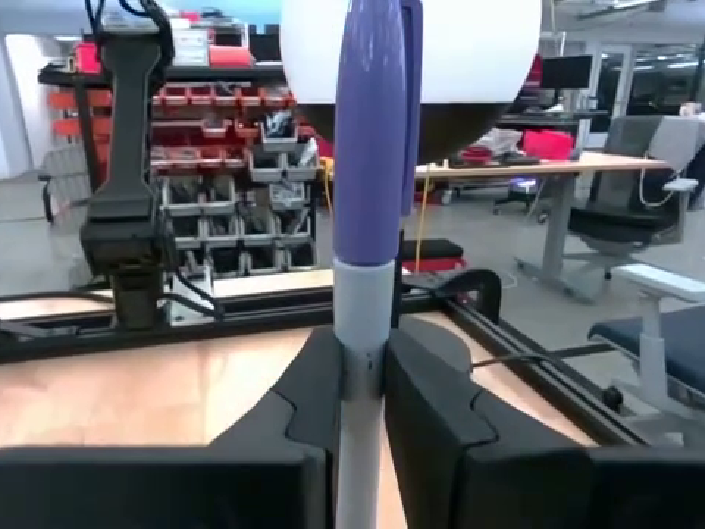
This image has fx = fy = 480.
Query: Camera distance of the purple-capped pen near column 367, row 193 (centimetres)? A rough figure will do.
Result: 9 cm
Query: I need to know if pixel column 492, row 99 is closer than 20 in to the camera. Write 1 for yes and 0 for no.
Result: 1
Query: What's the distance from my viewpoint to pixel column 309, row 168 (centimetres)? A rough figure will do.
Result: 204 cm
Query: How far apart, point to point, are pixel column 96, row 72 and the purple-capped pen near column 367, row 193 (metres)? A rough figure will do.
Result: 2.44 m
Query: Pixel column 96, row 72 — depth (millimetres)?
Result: 2049 mm
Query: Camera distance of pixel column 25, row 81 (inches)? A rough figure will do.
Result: 184 in
